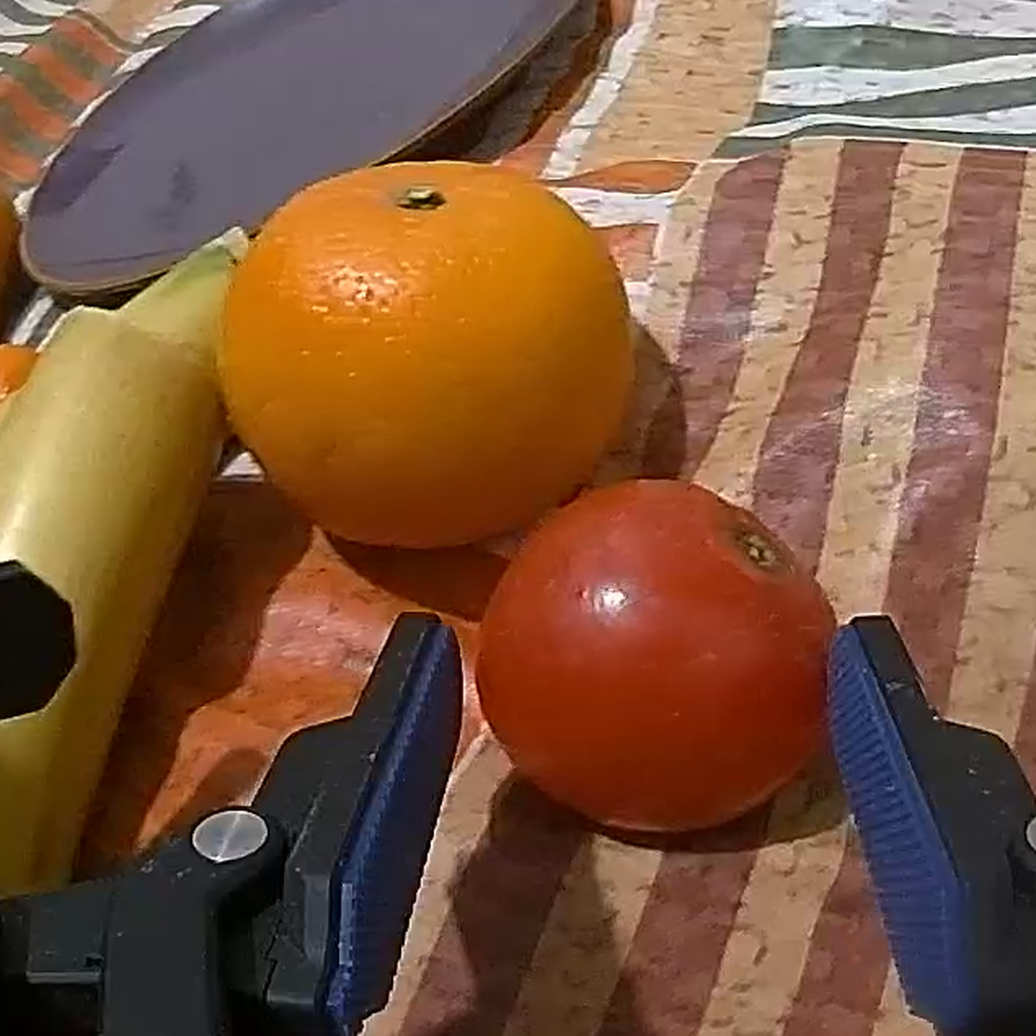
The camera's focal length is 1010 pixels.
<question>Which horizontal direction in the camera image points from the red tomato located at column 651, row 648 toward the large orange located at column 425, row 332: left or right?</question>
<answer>left</answer>
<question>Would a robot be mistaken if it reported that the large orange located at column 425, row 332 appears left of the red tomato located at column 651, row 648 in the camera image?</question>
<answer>no</answer>
